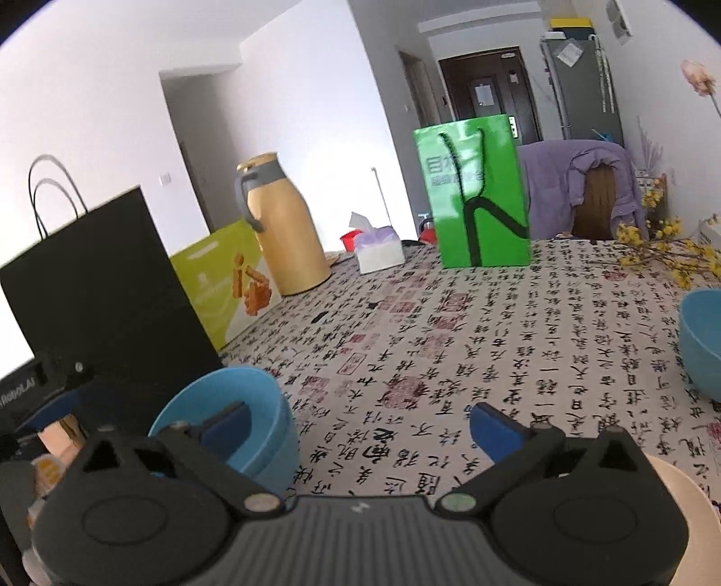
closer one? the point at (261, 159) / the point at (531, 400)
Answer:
Closer: the point at (531, 400)
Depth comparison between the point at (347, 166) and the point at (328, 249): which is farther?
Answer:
The more distant is the point at (328, 249).
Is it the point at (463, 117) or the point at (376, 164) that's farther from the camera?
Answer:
The point at (463, 117) is deeper.
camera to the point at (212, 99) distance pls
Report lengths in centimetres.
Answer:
Roughly 308 cm.
